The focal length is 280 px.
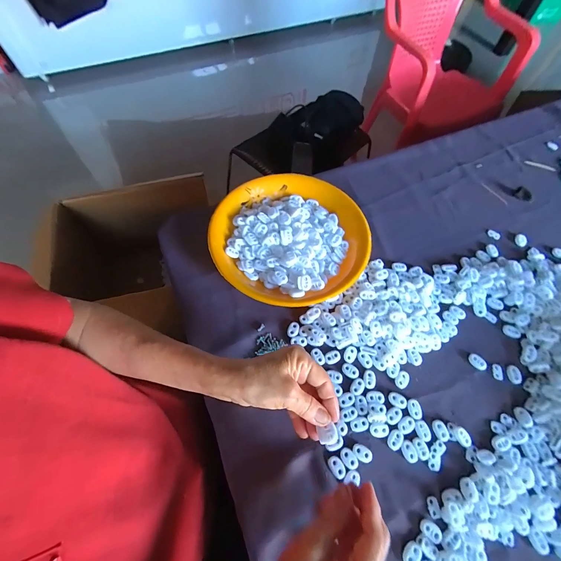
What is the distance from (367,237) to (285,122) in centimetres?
61.9

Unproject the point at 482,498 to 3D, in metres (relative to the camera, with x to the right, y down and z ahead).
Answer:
(0.222, 0.240, 0.310)

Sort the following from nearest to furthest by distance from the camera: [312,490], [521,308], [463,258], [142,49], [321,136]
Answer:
[312,490]
[521,308]
[463,258]
[321,136]
[142,49]

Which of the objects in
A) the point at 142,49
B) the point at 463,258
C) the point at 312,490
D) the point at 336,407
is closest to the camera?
the point at 336,407

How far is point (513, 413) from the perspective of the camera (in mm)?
358

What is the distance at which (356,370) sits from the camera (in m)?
0.375

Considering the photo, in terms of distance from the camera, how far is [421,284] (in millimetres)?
431

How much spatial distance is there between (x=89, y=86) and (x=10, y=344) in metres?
2.282

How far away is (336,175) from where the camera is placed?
0.565m

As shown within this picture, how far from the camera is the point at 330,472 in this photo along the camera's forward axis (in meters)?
0.319

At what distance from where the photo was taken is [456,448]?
0.345 meters

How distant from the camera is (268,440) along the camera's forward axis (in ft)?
1.101

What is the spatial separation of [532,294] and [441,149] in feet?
1.126

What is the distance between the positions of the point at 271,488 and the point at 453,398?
25.1cm

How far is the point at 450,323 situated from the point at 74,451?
1.485 ft

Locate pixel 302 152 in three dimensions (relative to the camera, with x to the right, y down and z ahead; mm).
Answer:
(59, -340, 752)

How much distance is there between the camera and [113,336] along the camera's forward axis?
0.294m

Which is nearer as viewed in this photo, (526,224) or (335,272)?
(335,272)

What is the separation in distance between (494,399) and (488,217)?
0.322 m

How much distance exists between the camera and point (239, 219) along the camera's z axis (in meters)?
0.451

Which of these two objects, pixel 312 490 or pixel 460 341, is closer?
pixel 312 490

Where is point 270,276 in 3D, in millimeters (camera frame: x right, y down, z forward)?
(-15, -6, 405)
